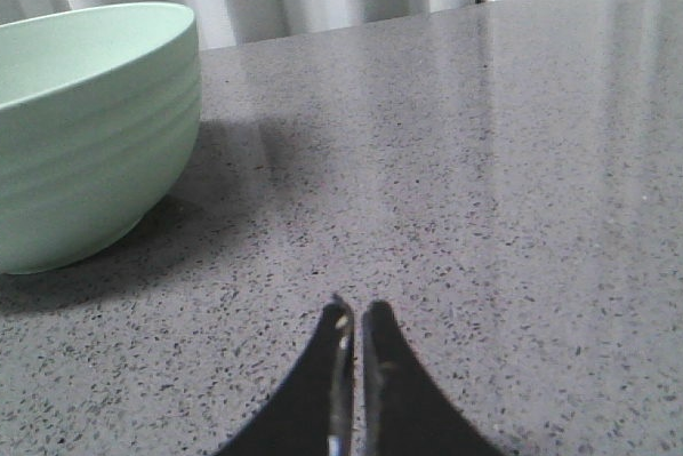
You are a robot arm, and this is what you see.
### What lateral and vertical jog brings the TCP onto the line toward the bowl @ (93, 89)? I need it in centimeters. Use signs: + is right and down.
(-9.6, -3.2)

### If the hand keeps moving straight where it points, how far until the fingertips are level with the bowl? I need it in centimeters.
11.2

